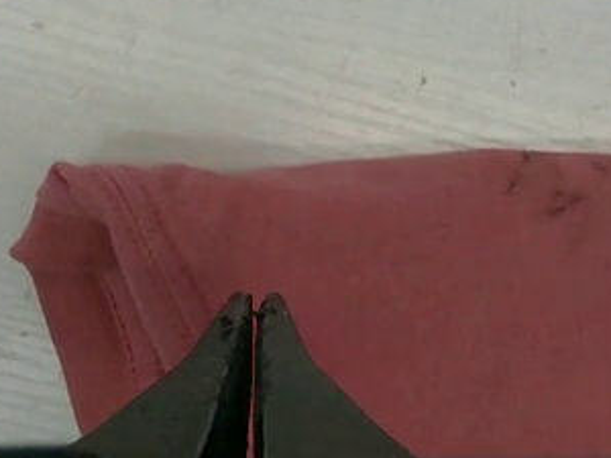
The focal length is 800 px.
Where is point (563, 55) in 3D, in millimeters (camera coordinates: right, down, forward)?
(65, -44, 200)

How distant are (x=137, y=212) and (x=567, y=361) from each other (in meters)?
0.11

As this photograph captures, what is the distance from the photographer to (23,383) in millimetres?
201

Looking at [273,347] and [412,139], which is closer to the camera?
[273,347]

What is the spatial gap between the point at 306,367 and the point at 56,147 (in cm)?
11.0

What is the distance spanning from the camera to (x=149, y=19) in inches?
7.62

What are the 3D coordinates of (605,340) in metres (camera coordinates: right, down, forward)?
(0.076, 0.029, 0.203)

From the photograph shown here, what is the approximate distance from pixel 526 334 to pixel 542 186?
0.04 metres

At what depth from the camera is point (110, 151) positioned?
19.6 centimetres

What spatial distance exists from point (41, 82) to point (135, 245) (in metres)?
0.05

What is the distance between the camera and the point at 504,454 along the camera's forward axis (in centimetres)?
20.3

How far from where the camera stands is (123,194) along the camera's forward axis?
0.17 metres

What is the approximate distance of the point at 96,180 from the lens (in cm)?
17.4

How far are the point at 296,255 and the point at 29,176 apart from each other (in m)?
0.07

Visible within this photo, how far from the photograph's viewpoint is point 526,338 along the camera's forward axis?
0.20m

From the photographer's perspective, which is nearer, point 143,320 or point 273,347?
point 273,347

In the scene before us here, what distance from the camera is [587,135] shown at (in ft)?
0.67

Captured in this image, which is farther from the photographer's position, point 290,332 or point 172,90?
point 172,90

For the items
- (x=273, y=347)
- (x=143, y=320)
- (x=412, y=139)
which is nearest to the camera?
(x=273, y=347)

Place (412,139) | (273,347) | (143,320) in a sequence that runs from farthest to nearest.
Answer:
1. (412,139)
2. (143,320)
3. (273,347)

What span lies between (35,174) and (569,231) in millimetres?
134

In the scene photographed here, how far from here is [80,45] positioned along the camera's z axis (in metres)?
0.19

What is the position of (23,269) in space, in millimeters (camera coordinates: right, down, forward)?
(-71, 10, 198)
